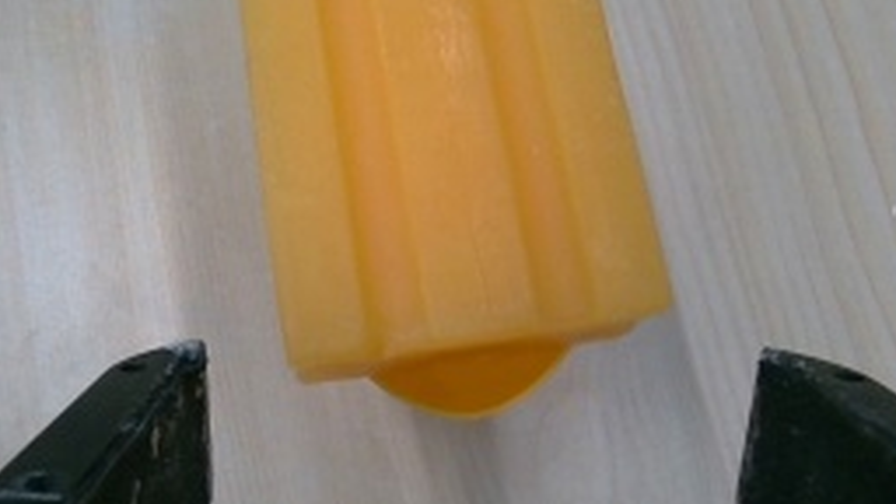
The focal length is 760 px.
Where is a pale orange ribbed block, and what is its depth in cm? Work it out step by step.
Position in the image: (467, 243)
Opposite edges: (265, 175), (629, 129)
Span in the image = sqrt((629 - 265)^2 + (175 - 129)^2) = 367 px
True span ≈ 7.0 cm
Distance = focal length * true span / span in the image = 760 * 7.0 / 367 = 14.5 cm
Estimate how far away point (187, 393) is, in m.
0.089
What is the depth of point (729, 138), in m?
0.240
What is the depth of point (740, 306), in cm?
23.0
